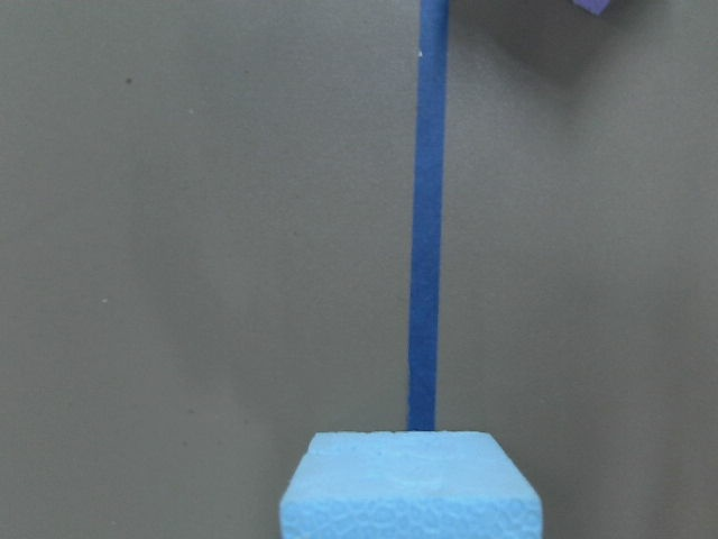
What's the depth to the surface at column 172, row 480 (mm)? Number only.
182
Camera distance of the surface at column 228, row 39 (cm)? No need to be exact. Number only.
19
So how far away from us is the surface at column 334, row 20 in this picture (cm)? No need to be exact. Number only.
19
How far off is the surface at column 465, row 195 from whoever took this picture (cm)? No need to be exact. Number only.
18
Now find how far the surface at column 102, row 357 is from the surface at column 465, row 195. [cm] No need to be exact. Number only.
14
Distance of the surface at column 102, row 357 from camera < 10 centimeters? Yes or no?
No.
